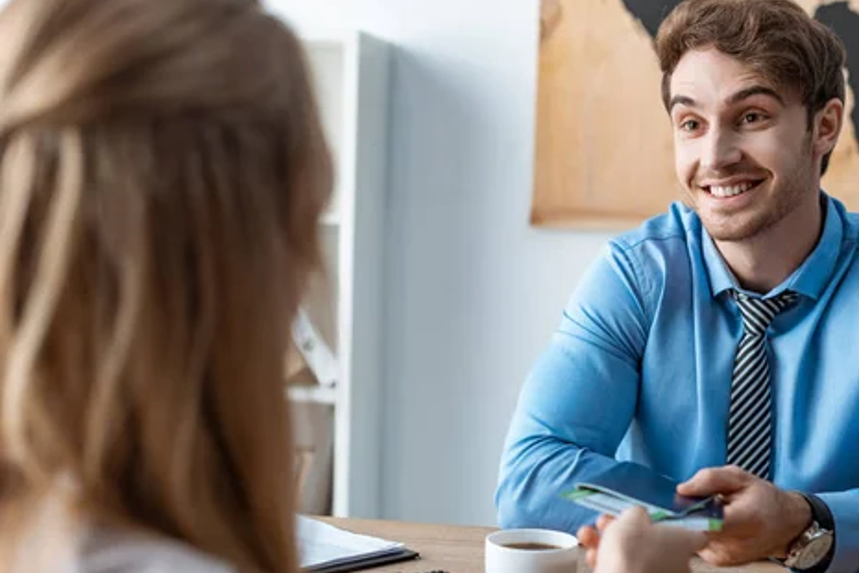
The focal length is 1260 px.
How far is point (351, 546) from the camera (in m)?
1.547
